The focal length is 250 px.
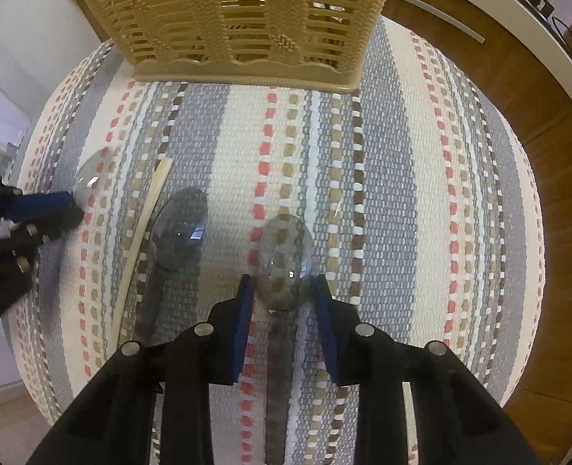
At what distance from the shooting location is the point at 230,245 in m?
0.134

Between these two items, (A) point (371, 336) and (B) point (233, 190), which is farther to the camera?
(B) point (233, 190)

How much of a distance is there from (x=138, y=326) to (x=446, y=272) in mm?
197

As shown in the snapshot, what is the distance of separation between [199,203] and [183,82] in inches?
3.97

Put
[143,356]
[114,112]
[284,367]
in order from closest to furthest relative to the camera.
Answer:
[143,356], [284,367], [114,112]

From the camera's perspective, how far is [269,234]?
0.133 metres

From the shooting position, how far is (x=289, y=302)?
0.415ft

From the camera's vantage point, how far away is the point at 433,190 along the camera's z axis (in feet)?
0.453

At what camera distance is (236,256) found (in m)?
0.133

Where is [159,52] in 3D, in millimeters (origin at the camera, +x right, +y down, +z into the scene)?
(-88, -124, 119)

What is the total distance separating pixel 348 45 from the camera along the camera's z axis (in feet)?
0.349

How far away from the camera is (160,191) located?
0.136 metres

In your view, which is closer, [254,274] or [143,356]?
[143,356]

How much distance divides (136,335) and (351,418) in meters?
0.145

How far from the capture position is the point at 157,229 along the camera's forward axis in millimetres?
134

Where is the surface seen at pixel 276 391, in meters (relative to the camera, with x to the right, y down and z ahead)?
(-0.005, 0.093, 0.122)

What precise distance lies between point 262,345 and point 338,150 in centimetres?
12.1

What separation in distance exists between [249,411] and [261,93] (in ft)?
0.673

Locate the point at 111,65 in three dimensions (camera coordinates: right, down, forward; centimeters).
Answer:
(-17.6, -16.6, 15.6)

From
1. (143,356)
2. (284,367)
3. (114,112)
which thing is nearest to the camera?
(143,356)

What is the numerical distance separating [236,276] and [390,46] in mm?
225

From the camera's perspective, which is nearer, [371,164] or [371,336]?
[371,336]

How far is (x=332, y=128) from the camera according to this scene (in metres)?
0.143
